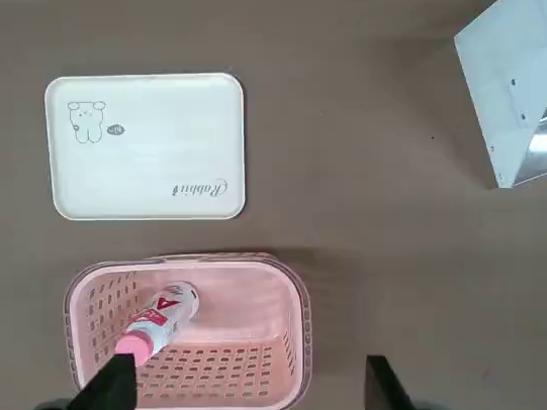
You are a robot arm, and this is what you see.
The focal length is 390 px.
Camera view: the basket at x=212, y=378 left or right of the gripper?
left
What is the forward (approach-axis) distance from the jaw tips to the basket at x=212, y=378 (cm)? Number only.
37.7
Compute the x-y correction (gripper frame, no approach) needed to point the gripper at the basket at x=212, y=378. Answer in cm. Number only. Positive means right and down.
(-8.5, 20.5)
